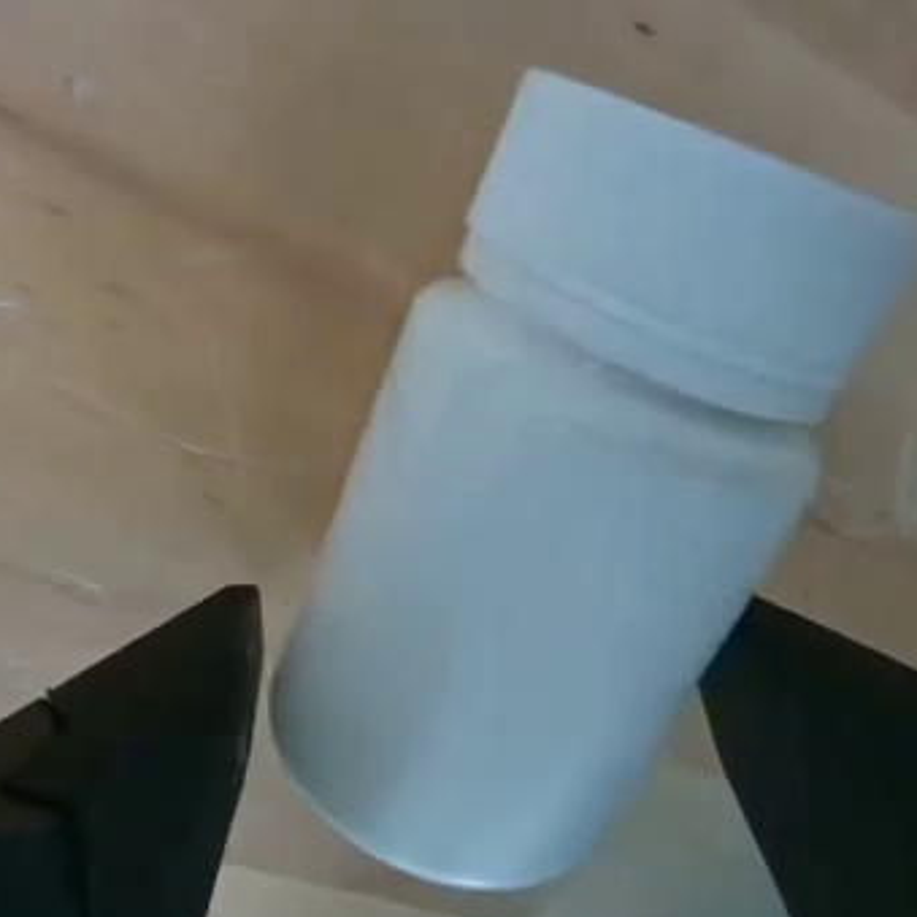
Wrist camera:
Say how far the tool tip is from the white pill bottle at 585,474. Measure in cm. 4 cm
